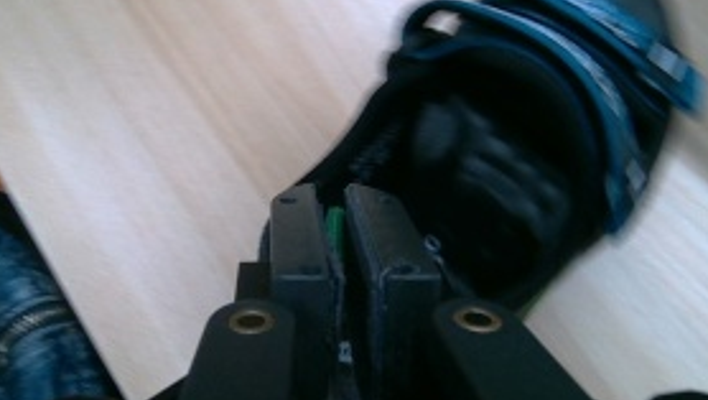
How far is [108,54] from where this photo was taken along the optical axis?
0.23 metres

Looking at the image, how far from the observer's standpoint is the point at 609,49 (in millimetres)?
148

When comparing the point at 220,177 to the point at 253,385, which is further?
the point at 220,177

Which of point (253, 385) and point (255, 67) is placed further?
point (255, 67)

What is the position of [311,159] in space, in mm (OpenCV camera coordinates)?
(-17, -16, 214)

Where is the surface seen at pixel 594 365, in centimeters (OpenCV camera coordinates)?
(8.0, 5.5, 19.7)

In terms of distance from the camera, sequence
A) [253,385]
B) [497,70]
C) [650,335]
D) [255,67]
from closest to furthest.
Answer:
[253,385] < [497,70] < [650,335] < [255,67]

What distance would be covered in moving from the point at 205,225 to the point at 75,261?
0.175 feet

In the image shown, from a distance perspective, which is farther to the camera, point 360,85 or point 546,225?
point 360,85

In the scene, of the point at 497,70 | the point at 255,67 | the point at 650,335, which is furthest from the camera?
the point at 255,67

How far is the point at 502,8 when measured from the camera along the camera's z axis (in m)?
0.15

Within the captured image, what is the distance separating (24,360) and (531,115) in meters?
0.21

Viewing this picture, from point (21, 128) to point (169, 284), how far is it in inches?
3.73

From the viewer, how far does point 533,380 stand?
0.06 m

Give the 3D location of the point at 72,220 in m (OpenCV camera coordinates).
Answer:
(-0.112, 0.008, 0.209)

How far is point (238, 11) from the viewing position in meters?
0.23

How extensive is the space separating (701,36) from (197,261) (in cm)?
20.8

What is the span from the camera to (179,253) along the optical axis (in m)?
0.21

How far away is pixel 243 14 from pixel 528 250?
154mm

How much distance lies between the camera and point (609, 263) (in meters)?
0.20

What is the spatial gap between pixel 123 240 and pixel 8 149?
67mm

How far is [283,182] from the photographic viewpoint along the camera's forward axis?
0.21 metres

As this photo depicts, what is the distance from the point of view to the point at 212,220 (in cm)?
20.8
